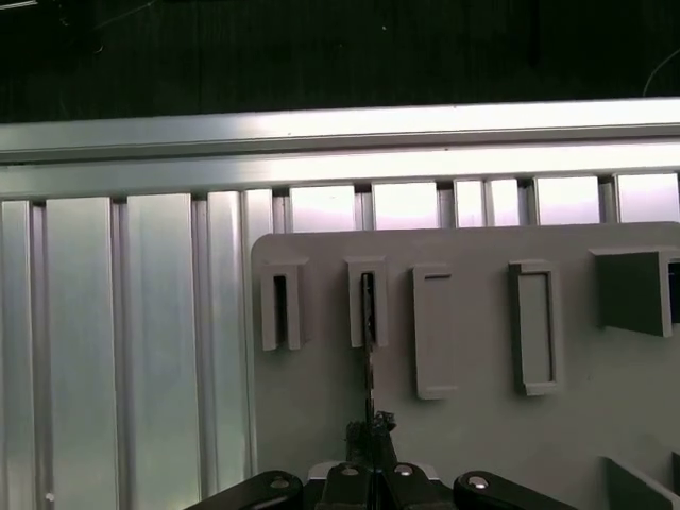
From the viewpoint, the surface at column 223, row 103 is farther than the surface at column 158, row 233 by approximately 32.0 in.
From the viewpoint, the surface at column 371, row 19 is farther than the surface at column 151, row 201 by approximately 32.7 in.
Relative to the camera, the surface at column 612, row 419 sits at a depth of 7.7 in.
